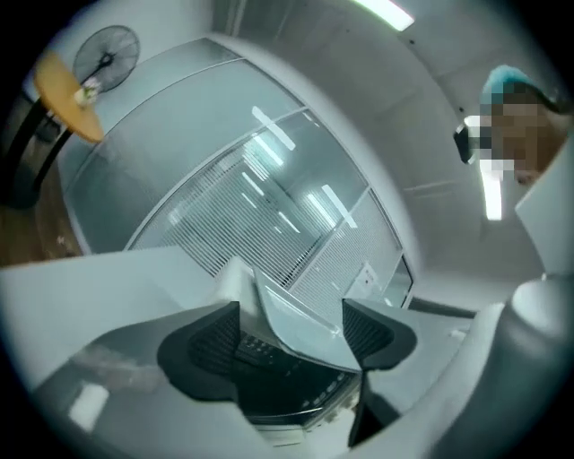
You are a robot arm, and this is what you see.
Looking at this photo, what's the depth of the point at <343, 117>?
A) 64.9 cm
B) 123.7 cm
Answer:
B)
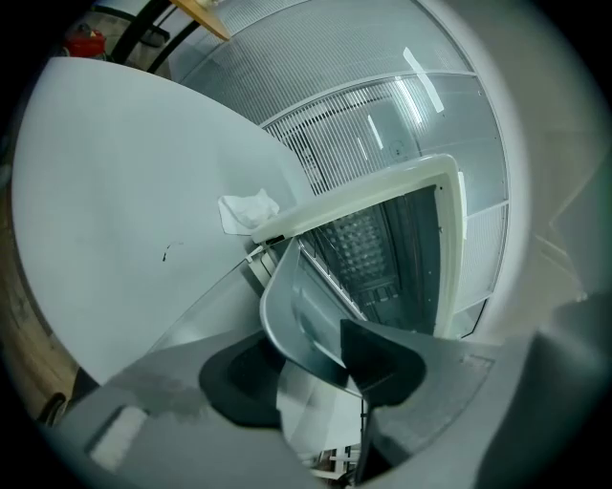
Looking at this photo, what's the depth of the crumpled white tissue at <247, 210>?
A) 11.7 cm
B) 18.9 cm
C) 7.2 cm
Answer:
B)
